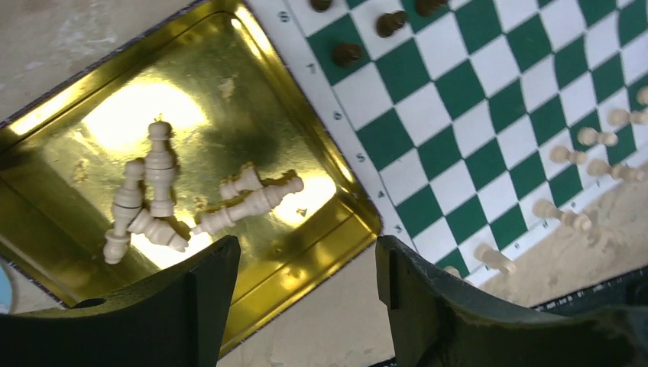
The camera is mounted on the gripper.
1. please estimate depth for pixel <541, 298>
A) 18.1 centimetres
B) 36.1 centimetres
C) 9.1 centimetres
B
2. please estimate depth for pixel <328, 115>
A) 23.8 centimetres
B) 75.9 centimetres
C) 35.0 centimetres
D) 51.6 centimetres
A
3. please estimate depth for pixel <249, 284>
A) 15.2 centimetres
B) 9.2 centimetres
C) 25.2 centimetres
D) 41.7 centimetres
C
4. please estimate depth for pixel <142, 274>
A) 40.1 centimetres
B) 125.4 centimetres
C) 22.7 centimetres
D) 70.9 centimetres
C
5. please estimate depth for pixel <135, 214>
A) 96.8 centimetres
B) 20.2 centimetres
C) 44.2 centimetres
B
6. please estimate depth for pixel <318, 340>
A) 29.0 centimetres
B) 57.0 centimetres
A
